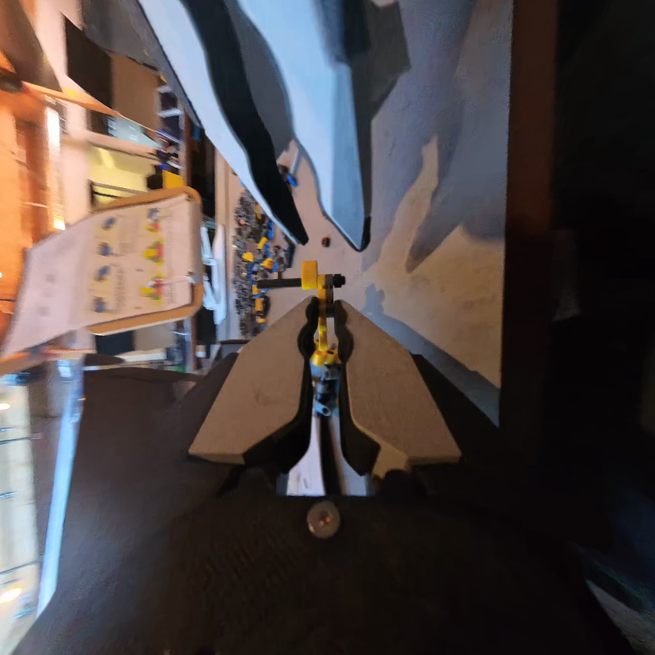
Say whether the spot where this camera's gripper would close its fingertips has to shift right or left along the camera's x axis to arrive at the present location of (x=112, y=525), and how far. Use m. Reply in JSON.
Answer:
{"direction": "left", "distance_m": 0.041}

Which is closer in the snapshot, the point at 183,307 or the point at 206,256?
the point at 183,307

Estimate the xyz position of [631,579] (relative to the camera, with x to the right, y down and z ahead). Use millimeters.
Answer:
(157, 130, 142)

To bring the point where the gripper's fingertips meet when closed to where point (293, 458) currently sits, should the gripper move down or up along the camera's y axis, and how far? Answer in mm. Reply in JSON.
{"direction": "down", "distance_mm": 50}

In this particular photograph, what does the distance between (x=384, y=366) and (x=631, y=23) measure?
145mm

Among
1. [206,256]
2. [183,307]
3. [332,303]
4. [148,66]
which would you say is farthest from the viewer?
[148,66]

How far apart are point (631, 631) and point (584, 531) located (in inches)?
1.00

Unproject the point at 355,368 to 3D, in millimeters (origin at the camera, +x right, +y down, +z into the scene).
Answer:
(9, 13, 89)

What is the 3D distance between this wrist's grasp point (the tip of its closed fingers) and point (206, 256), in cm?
67.6

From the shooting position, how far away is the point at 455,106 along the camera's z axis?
11.5 cm

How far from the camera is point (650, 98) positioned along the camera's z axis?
0.301 ft

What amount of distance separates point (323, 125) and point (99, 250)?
696 mm

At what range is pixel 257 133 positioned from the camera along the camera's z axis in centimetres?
11.6

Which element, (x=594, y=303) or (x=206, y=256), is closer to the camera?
(x=594, y=303)

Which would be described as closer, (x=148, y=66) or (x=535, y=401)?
(x=535, y=401)

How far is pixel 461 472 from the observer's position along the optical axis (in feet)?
0.201

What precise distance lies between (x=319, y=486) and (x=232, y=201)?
535mm

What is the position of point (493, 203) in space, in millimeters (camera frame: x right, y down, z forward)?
(62, -46, 102)

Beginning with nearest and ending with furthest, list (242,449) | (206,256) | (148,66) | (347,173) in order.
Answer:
1. (242,449)
2. (347,173)
3. (206,256)
4. (148,66)

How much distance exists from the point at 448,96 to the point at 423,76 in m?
0.023

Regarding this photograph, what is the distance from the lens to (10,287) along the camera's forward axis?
4597 millimetres

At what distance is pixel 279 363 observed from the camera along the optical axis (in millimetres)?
91

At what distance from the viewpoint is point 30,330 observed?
22.00 inches

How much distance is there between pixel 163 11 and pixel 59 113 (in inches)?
306.47

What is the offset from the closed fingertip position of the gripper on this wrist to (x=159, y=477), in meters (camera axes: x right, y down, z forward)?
(-0.036, 0.048, -0.092)

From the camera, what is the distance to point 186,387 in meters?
0.396

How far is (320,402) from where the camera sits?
0.199 meters
